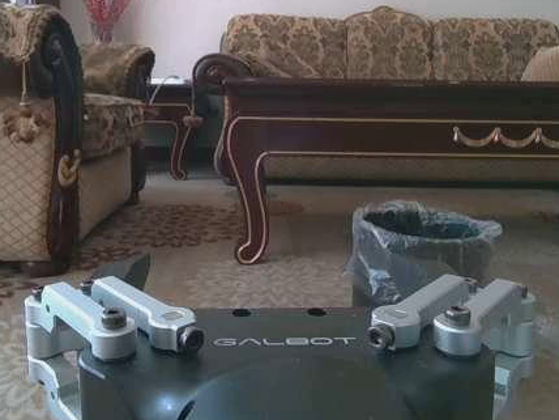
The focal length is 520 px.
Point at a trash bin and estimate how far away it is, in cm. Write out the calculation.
Pixel: (409, 244)
Opposite edges: (350, 259), (501, 232)
Apparent span = √((501 − 350)² + (259 − 232)²) = 153 px
Physical span ≈ 23.9 cm
Depth = focal length × physical span ÷ apparent span = 520 × 23.9 ÷ 153 = 81.2 cm
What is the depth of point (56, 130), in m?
1.279
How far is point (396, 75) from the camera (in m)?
3.103
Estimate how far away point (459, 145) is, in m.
1.373
